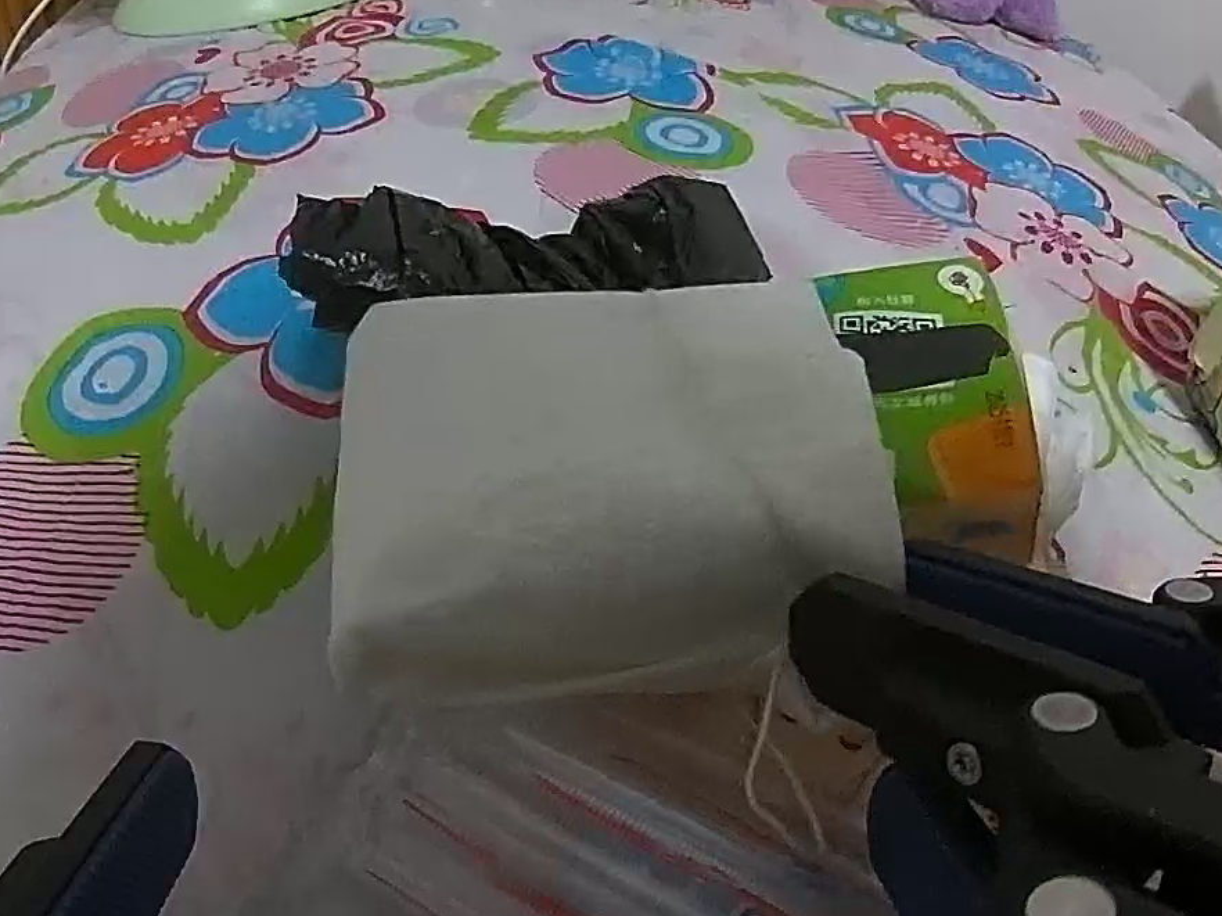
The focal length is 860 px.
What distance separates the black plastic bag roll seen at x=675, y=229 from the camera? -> 7 in.
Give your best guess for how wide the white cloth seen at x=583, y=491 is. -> 3 in.
